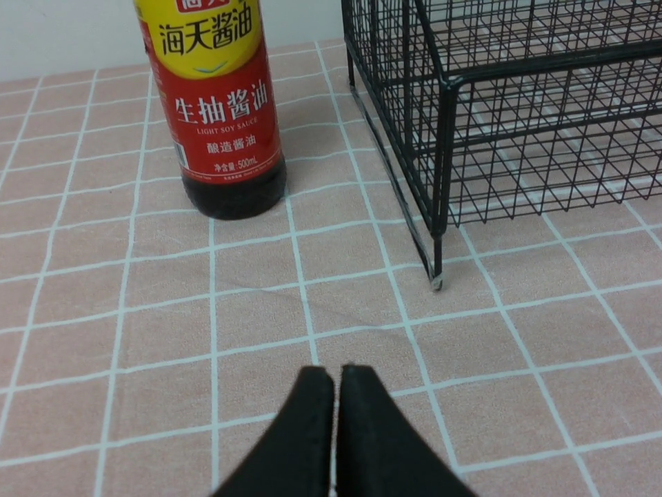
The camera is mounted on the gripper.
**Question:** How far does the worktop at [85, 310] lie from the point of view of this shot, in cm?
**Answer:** Close to 33.5 centimetres.

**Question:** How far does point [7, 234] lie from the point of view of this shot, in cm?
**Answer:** Close to 39.1 centimetres.

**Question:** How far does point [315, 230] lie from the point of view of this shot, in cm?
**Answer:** Close to 37.2 centimetres.

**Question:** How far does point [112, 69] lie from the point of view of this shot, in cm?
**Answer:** Close to 56.8 centimetres.

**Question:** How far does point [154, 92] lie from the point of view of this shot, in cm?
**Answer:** Close to 52.9 centimetres.

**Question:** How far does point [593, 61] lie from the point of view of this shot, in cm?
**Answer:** Close to 25.6 centimetres.

